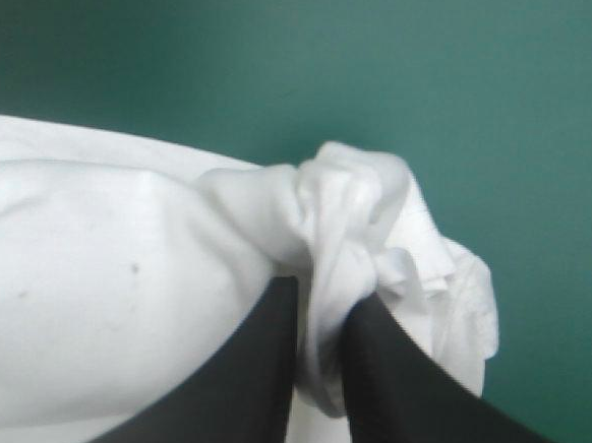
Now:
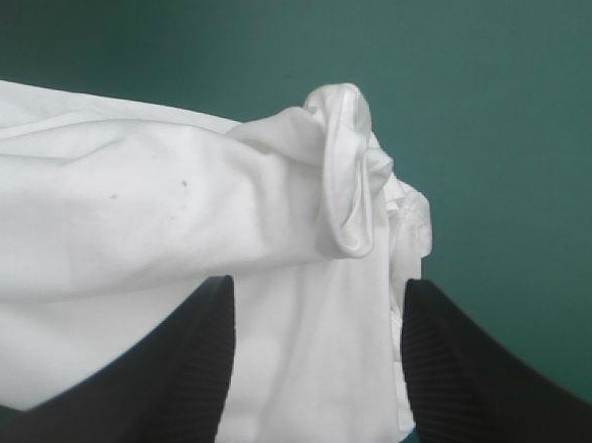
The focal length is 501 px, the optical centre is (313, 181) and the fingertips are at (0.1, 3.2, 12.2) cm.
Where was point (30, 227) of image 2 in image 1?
out of view
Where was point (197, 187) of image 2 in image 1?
[154, 275]
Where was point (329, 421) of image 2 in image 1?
out of view
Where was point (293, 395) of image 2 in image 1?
out of view
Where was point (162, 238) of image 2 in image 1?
[95, 360]
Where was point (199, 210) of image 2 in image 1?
[155, 315]
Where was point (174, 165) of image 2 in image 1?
[120, 238]
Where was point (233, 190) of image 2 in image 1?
[204, 284]
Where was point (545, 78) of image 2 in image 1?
out of view
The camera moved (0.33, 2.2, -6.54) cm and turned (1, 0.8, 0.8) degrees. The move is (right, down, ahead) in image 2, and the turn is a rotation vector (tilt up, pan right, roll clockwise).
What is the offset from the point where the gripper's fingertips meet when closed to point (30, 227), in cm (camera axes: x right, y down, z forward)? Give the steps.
In image 1: out of view, so can't triangulate
Depth by eye ≈ 18.2 cm
Right of the camera = (x - centre x) * depth / focal length = (30 - 313) * 18.2 / 501 = -10.3 cm
Down from the camera = (y - centre y) * depth / focal length = (227 - 181) * 18.2 / 501 = 1.7 cm
From the fingertips = (right, down, depth) - fingertips = (-10.3, 1.7, 18.2) - (0.1, 3.2, 12.2) = (-10.4, -1.5, 6.0) cm
Between the fingers? no
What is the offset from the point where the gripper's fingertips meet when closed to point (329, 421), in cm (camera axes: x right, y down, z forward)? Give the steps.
In image 1: out of view, so can't triangulate
Depth by eye ≈ 22.1 cm
Right of the camera = (x - centre x) * depth / focal length = (329 - 313) * 22.1 / 501 = 0.7 cm
Down from the camera = (y - centre y) * depth / focal length = (421 - 181) * 22.1 / 501 = 10.6 cm
From the fingertips = (right, down, depth) - fingertips = (0.7, 10.6, 22.1) - (0.1, 3.2, 12.2) = (0.6, 7.4, 9.9) cm
Between the fingers? no
